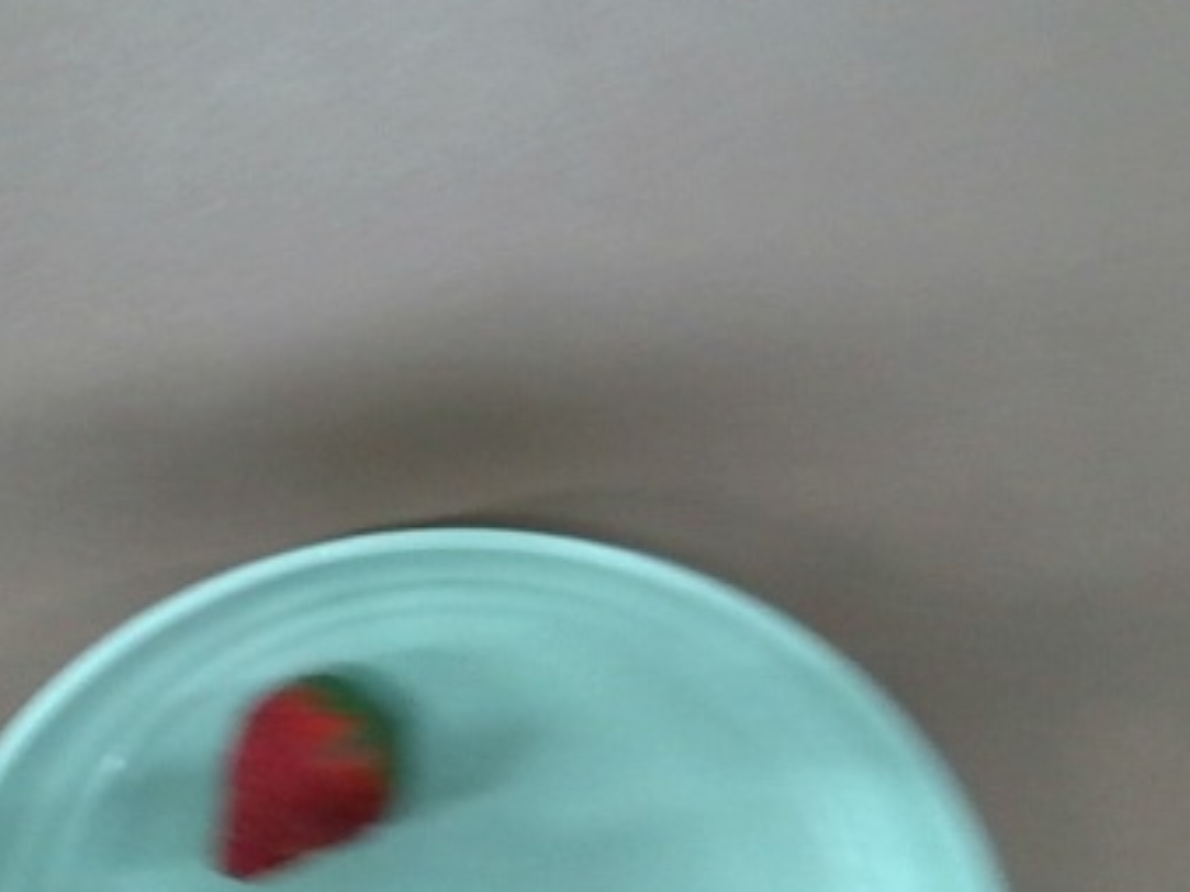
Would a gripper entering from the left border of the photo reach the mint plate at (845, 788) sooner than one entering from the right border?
no
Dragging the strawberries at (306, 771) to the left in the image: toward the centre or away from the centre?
away from the centre
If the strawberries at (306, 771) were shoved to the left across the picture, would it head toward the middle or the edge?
the edge
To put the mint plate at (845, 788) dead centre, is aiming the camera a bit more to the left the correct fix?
no
